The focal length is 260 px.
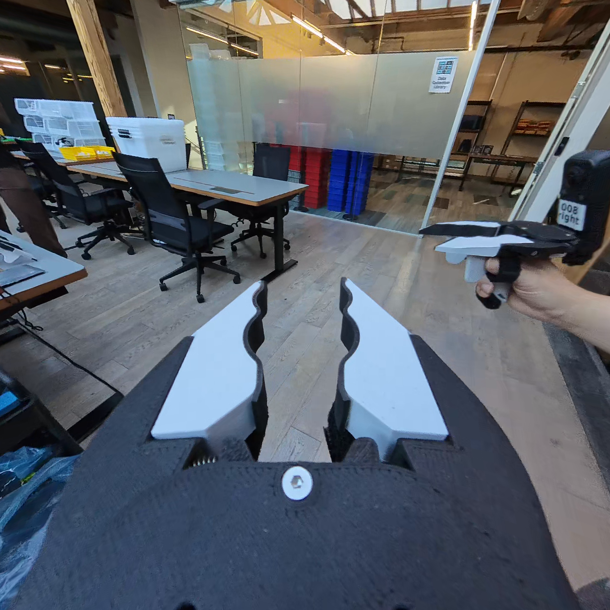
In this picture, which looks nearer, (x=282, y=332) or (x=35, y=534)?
(x=35, y=534)

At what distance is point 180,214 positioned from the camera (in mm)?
1712

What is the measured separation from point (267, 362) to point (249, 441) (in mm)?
531

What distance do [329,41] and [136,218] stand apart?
3160mm

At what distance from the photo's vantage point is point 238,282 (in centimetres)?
228.6

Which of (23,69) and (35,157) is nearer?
(35,157)

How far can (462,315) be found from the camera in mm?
2065

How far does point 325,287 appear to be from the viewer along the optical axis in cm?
232.3

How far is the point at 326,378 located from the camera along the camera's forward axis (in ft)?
4.920

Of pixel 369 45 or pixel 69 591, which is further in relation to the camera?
pixel 369 45

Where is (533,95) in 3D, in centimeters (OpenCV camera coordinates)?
(427.4, -392.9, 479.2)

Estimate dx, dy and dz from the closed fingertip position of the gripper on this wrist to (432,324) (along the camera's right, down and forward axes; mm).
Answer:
(971, 165, 1793)

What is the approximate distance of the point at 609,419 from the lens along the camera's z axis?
136.5 cm

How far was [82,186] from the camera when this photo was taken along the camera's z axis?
277.2cm

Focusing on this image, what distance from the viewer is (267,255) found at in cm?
280.4

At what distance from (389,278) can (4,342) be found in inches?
114.34

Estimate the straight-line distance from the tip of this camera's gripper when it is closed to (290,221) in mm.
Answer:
3813

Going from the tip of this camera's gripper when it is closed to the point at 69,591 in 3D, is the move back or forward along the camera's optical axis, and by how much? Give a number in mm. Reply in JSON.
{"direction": "back", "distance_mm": 114}

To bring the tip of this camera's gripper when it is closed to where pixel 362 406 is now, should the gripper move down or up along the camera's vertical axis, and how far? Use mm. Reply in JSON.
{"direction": "down", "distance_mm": 42}

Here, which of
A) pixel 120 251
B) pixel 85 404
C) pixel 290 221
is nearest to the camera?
pixel 85 404

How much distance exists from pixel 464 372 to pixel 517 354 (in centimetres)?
47.9

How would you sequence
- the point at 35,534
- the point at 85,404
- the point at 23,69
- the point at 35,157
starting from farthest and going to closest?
the point at 23,69 > the point at 35,157 > the point at 85,404 > the point at 35,534

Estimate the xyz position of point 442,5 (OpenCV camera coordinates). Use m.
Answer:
(1.331, -2.911, 2.486)

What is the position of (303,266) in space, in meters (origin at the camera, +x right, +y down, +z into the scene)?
(-0.015, -0.394, 2.632)

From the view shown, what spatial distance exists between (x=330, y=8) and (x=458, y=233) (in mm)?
3986

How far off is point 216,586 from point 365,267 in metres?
2.750

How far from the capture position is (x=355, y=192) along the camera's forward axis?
3959 mm
